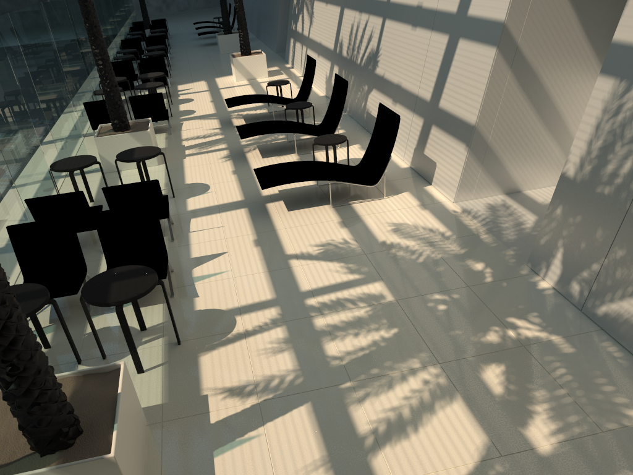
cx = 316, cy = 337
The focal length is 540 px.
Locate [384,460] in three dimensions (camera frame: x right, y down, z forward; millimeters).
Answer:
(501, 907, 3989)

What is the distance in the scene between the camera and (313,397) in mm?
4609

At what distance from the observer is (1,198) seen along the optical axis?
6.86 m

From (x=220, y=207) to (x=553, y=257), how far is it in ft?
16.0

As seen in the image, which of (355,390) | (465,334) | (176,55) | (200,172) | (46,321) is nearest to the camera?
(355,390)

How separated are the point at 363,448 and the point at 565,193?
348 cm

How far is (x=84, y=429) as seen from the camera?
363 cm

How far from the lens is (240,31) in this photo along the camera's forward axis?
1610 centimetres

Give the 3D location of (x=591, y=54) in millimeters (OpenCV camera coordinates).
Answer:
(3544, -3650, 6936)

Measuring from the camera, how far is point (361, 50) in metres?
11.3

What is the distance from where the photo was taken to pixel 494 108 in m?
7.05

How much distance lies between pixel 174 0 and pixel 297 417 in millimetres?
45613

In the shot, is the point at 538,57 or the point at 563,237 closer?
the point at 563,237

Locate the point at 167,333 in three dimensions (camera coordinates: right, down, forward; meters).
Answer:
(-1.55, -0.05, 5.58)

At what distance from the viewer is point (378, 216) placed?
7.54 meters

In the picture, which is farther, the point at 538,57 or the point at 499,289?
the point at 538,57

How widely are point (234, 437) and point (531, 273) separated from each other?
12.4 feet

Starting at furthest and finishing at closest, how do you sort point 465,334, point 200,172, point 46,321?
point 200,172
point 46,321
point 465,334

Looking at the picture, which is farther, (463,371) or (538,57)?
(538,57)

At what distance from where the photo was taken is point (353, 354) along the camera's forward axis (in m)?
5.04

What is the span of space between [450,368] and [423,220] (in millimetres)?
3157

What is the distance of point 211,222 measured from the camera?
25.6ft

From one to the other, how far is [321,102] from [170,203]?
257 inches
